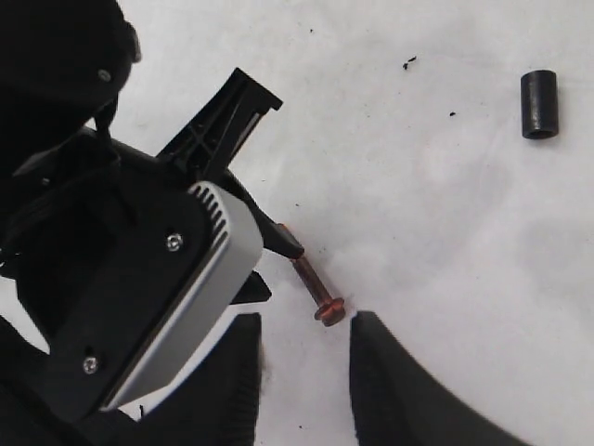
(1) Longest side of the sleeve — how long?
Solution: about 0.035 meters
